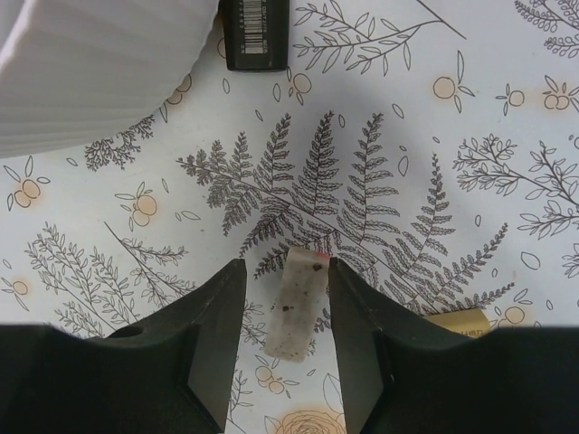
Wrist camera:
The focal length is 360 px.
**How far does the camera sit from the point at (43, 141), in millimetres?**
103 mm

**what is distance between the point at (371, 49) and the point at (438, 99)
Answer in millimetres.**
33 mm

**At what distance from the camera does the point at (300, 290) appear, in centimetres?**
16.0 cm

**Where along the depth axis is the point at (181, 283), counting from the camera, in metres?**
0.178 m

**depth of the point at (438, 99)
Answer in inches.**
5.5 in

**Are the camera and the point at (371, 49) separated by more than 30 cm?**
nope

